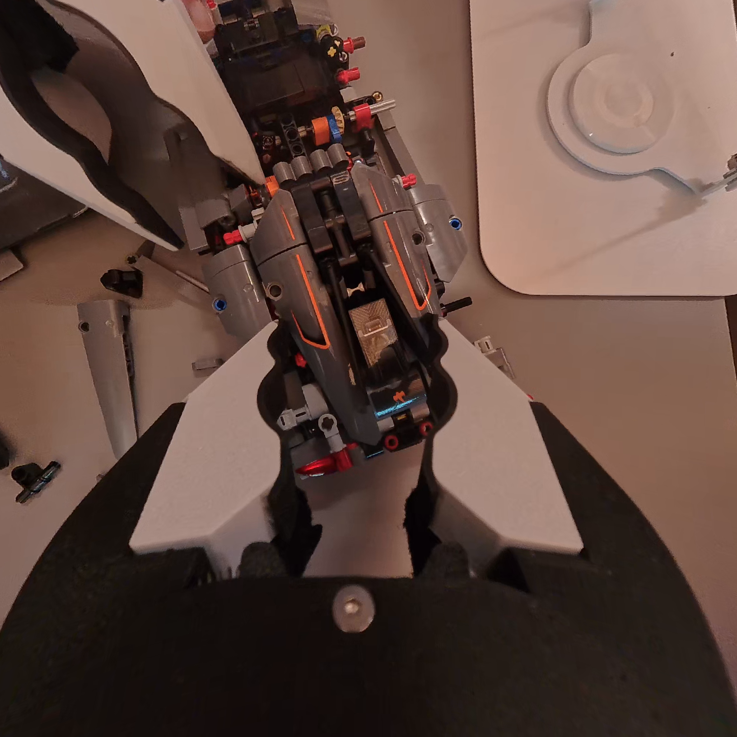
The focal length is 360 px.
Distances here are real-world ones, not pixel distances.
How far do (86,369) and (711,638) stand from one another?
9.59 inches

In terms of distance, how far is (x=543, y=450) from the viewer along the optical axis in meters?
0.080

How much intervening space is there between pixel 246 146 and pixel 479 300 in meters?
0.139

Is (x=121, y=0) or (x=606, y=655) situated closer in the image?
(x=606, y=655)

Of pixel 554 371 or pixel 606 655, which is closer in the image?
pixel 606 655

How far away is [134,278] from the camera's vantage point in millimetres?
190

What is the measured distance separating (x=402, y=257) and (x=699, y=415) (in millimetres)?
196

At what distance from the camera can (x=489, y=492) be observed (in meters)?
0.071

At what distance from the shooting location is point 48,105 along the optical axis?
5.33 inches

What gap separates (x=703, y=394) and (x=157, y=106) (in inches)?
13.95

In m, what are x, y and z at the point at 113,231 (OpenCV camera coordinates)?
(-0.143, -0.077, 0.197)

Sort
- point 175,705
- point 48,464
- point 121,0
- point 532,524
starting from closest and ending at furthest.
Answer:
point 175,705 → point 532,524 → point 121,0 → point 48,464

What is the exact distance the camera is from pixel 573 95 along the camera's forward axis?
0.685 feet

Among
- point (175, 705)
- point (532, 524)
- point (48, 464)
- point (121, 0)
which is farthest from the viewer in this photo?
point (48, 464)

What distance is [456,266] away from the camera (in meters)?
0.163

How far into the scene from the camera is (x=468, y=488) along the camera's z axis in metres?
0.072

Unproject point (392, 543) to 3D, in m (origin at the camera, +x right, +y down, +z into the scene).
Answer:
(0.012, 0.090, 0.193)

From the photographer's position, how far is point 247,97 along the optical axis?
0.524ft

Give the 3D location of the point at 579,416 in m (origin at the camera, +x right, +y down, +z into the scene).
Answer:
(0.116, 0.026, 0.205)

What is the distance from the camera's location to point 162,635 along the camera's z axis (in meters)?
0.047

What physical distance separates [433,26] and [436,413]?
25.3 centimetres

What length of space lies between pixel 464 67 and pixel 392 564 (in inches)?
11.48
